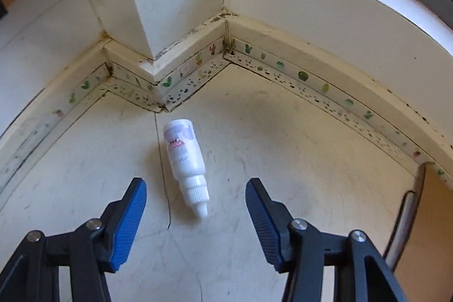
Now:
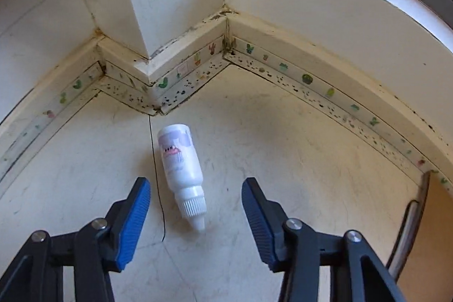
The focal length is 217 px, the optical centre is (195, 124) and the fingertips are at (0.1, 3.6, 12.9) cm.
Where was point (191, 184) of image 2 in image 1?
[194, 173]
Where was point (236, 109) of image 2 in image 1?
[236, 105]
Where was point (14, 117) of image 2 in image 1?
[25, 117]
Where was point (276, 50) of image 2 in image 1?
[273, 49]
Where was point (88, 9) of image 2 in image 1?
[94, 13]
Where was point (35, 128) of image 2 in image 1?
[45, 126]
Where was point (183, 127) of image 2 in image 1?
[186, 122]
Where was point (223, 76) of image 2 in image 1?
[224, 75]
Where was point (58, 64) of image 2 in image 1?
[67, 66]
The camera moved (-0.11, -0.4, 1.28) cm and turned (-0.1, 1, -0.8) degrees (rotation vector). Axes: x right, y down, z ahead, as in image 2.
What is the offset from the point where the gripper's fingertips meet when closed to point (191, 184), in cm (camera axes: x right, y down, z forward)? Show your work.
In image 1: (194, 173)
Lens distortion: too large to triangulate
Depth: about 13.4 cm
Right of the camera = (x - centre x) * depth / focal length = (191 - 195) * 13.4 / 217 = -0.2 cm
Down from the camera = (y - centre y) * depth / focal length = (184 - 124) * 13.4 / 217 = 3.7 cm
From the fingertips = (right, down, depth) - fingertips = (-0.2, 3.7, 13.4) - (0.1, 3.6, 12.9) = (-0.3, 0.1, 0.5) cm
Would the fingertips close on that exact spot? yes
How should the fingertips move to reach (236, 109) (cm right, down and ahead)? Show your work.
In image 1: (236, 105)
Lens distortion: small
Corrected for the turn = (236, 105) rotated by (0.1, -1, 0.8) degrees = (232, 105)
Parallax in x = 232 - 236 = -4 px, too small to triangulate
Depth: about 18.7 cm
Right of the camera = (x - centre x) * depth / focal length = (236 - 195) * 18.7 / 217 = 3.5 cm
Down from the camera = (y - centre y) * depth / focal length = (109 - 124) * 18.7 / 217 = -1.3 cm
From the fingertips = (right, down, depth) - fingertips = (3.5, -1.3, 18.7) - (0.1, 3.6, 12.9) = (3.4, -4.9, 5.8) cm
Would the fingertips close on that exact spot? no
